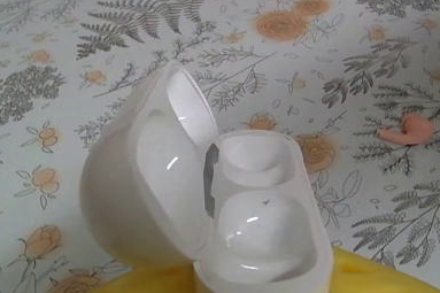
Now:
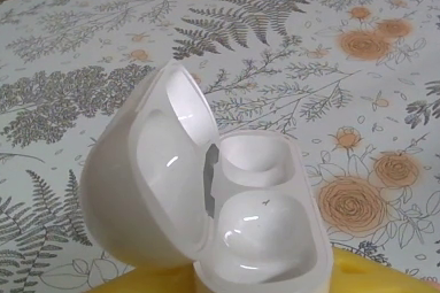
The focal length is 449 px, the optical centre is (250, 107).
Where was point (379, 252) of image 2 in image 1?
hidden
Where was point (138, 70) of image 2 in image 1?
[38, 72]
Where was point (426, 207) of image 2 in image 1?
[343, 189]
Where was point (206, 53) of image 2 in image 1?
[113, 48]
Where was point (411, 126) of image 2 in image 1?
[328, 106]
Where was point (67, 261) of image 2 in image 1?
out of view
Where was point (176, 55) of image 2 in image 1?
[81, 53]
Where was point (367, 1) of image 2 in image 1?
out of view
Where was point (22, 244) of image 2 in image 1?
out of view
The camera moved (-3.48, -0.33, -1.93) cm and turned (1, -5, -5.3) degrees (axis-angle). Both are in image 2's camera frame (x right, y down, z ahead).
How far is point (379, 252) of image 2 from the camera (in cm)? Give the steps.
In image 1: hidden, so can't triangulate
Depth ≈ 23.8 cm
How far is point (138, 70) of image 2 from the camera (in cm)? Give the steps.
In image 1: (38, 72)
Lens distortion: small
With the camera's turn undone = (38, 72) rotated by (-1, 5, 5.3) degrees = (88, 64)
Disparity in x = 88 − 138 = -50 px
Pixels from centre = 88 − 250 = -162 px
Depth = (focal length × move right − pixels from centre × move ahead) ÷ disparity = (449 × (-3.48) − (-162) × (-1.93)) ÷ (-50) = (-1562.52 − 312.66) ÷ (-50) = -1875.18 ÷ (-50) = 37.5 cm
